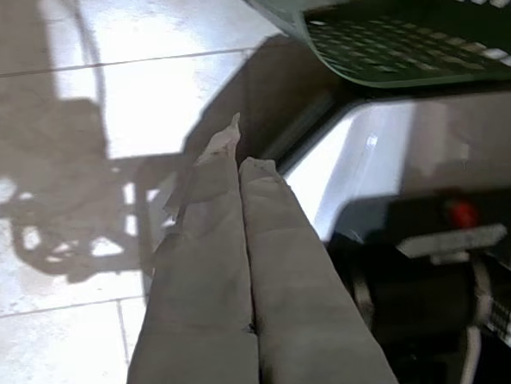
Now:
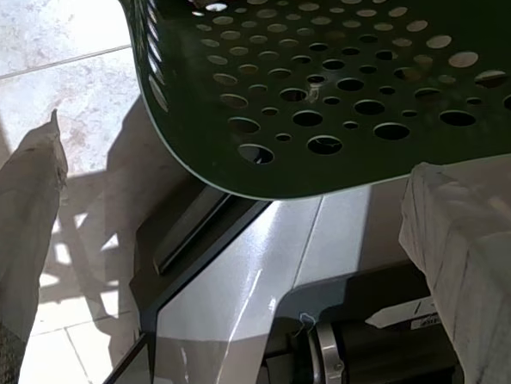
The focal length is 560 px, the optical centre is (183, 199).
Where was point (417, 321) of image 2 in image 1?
[437, 257]
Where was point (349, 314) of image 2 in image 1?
[387, 239]
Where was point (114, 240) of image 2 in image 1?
[171, 220]
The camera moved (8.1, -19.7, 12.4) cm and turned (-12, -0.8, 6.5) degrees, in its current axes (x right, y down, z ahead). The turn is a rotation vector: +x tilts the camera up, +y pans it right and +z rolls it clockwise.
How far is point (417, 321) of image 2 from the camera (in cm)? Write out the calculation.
In image 1: (437, 257)
Lens distortion: small
Without the rotation = (437, 257) rotated by (12, 0.8, -6.5) degrees = (446, 109)
Parallax in y = 109 - 321 = -212 px
Pixels from centre = 109 - 199 = -90 px
Depth = (focal length × move down - pixels from centre × move ahead) / parallax = (560 × (-19.7) - (-90) × 12.4) / (-212) = (-11032 - (-1116)) / (-212) = -9916 / (-212) = 46.8 cm
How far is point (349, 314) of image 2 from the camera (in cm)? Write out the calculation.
In image 1: (387, 239)
Lens distortion: small
Without the rotation = (387, 239) rotated by (12, 0.8, -6.5) degrees = (395, 97)
Parallax in y = 97 - 314 = -217 px
Pixels from centre = 97 - 199 = -102 px
Depth = (focal length × move down - pixels from centre × move ahead) / parallax = (560 × (-19.7) - (-102) × 12.4) / (-217) = (-11032 - (-1264.8)) / (-217) = -9767.2 / (-217) = 45.0 cm
